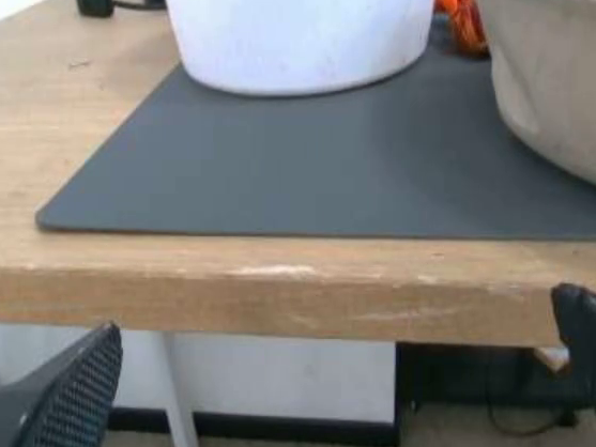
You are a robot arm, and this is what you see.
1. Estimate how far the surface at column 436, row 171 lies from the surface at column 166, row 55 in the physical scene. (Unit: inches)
11.3 in
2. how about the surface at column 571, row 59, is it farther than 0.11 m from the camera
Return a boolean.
True
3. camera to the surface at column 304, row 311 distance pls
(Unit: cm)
19.3 cm
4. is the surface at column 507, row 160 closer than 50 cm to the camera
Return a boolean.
True
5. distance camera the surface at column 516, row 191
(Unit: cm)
22.1 cm
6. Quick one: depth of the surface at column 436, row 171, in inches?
9.5 in
